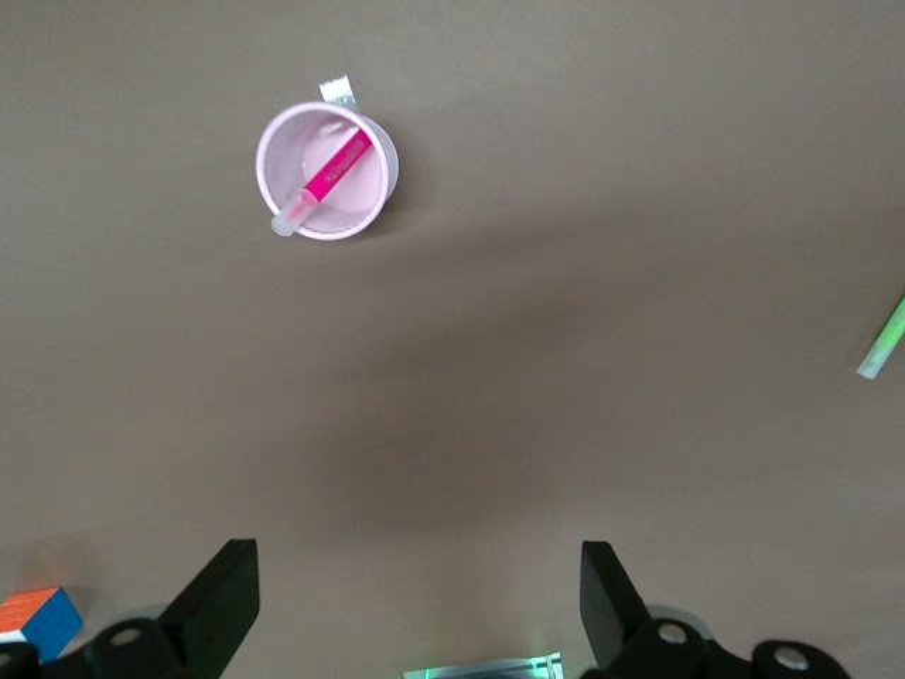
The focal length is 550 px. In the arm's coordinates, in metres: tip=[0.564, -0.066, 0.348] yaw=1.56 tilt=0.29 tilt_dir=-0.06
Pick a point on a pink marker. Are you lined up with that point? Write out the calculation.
Pink marker: at (297, 211)
Where the gripper would land: (449, 268)
Offset right in the picture ≈ -0.101 m
Offset up in the picture ≈ 0.067 m
Picture right, in the arm's axes = (cos(yaw), sin(yaw)) = (cos(1.56), sin(1.56)) = (0.011, 1.000)
Picture up, in the arm's axes = (-sin(yaw), cos(yaw)) = (-1.000, 0.011)
Move = offset right × picture right + offset up × picture up = -0.101 × (0.011, 1.000) + 0.067 × (-1.000, 0.011) = (-0.068, -0.100) m
New position = tip + move = (0.564, -0.066) + (-0.068, -0.100) = (0.496, -0.166) m
Length of the move = √((-0.068)² + (-0.100)²) = 0.121 m
Lined up (within 0.02 m)? 0.121 ≥ 0.02, so no
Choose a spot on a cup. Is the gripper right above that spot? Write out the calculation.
Cup: at (303, 137)
Where the gripper would land: (449, 268)
Offset right in the picture ≈ -0.112 m
Offset up in the picture ≈ 0.113 m
Picture right, in the arm's axes = (cos(yaw), sin(yaw)) = (cos(1.56), sin(1.56)) = (0.011, 1.000)
Picture up, in the arm's axes = (-sin(yaw), cos(yaw)) = (-1.000, 0.011)
Move = offset right × picture right + offset up × picture up = -0.112 × (0.011, 1.000) + 0.113 × (-1.000, 0.011) = (-0.114, -0.111) m
New position = tip + move = (0.564, -0.066) + (-0.114, -0.111) = (0.450, -0.177) m
Length of the move = √((-0.114)² + (-0.111)²) = 0.159 m
Lined up (within 0.02 m)? 0.159 ≥ 0.02, so no
